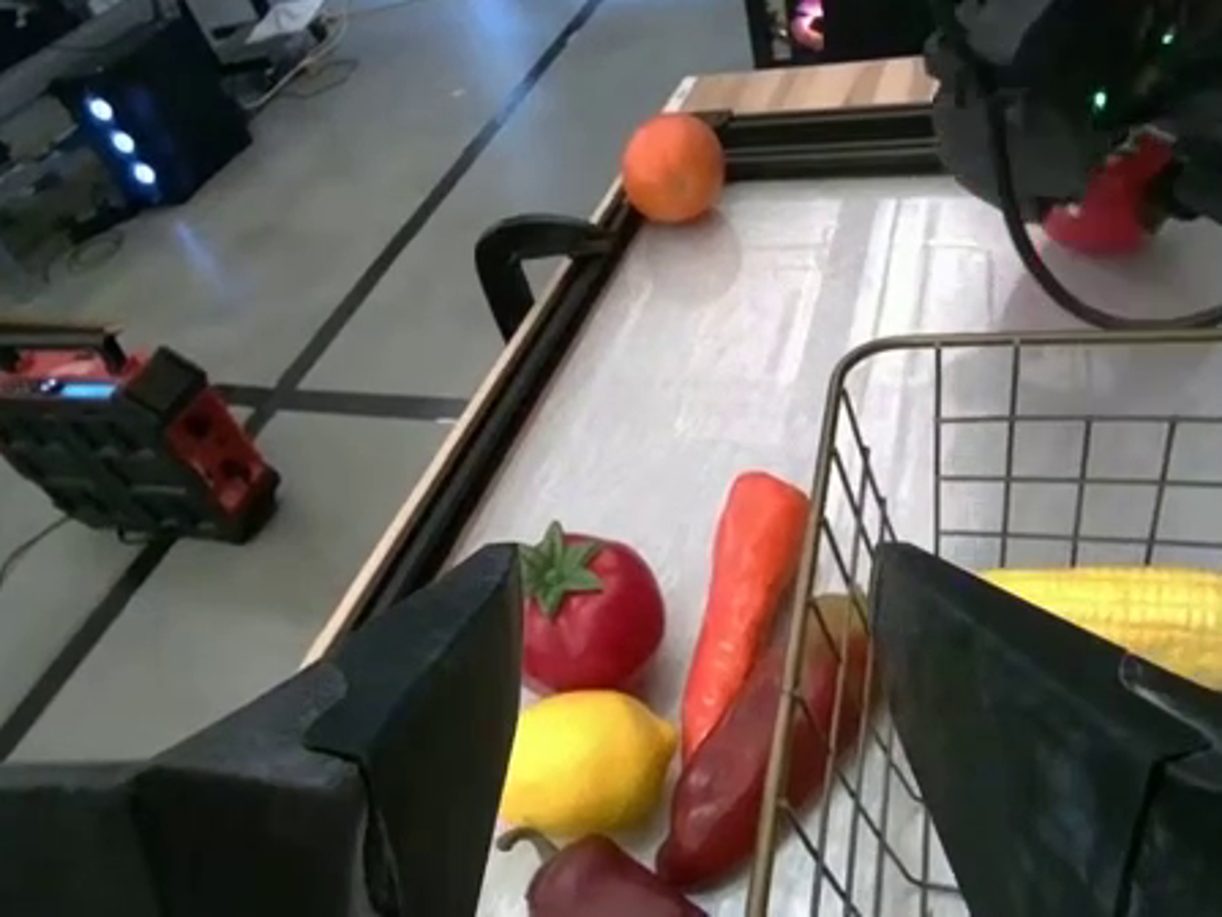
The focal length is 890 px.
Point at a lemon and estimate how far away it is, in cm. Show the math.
Pixel: (585, 760)
Opposite edges: (576, 834), (605, 692)
Apparent size = √((605 − 576)² + (834 − 692)²) = 145 px
Actual size ≈ 4.9 cm
Distance from the camera = focal length × actual size / apparent size = 890 × 4.9 / 145 = 30.1 cm
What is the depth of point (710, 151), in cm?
59.8
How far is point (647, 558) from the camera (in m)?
0.428
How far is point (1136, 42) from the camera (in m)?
0.320
